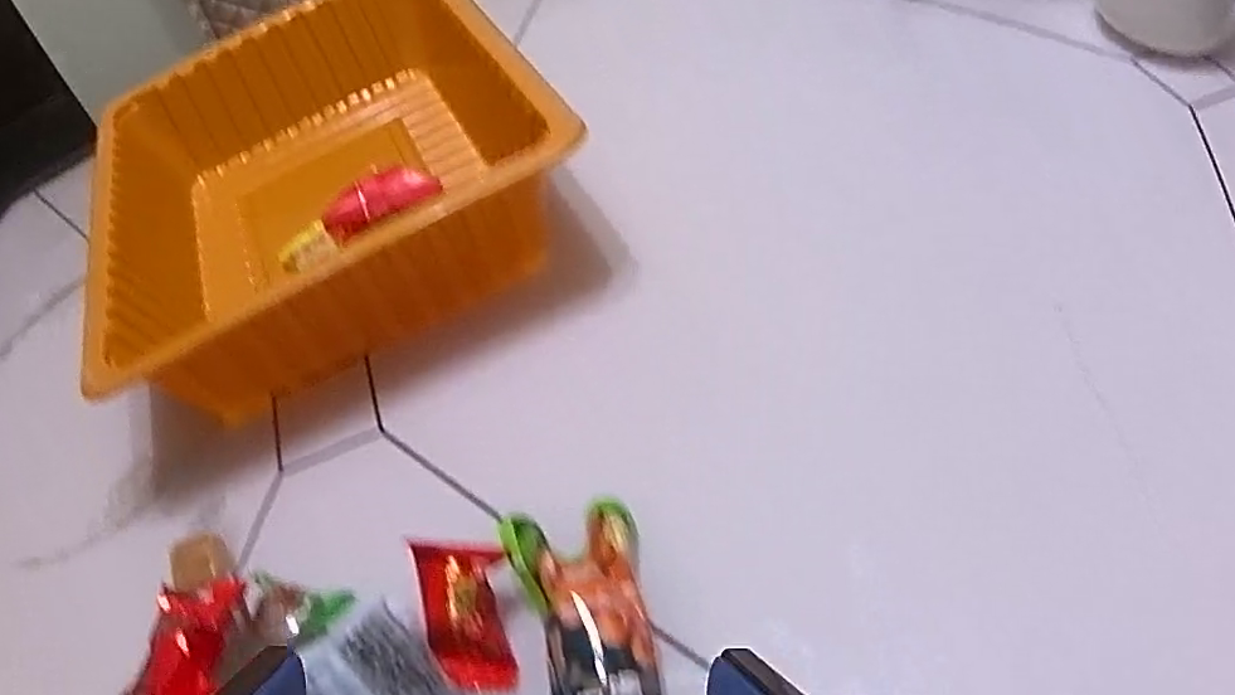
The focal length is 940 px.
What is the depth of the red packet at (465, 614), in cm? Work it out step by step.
Real size: about 4.7 cm
Edge pixels: (456, 545), (475, 691)
Size in pixels = sqrt((475 - 456)^2 + (691 - 545)^2) = 147 px
Depth = focal length * real size / size in pixels = 940 * 4.7 / 147 = 30.1 cm
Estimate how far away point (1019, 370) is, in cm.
29.3
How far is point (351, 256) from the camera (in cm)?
33.0
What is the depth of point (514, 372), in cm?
36.8
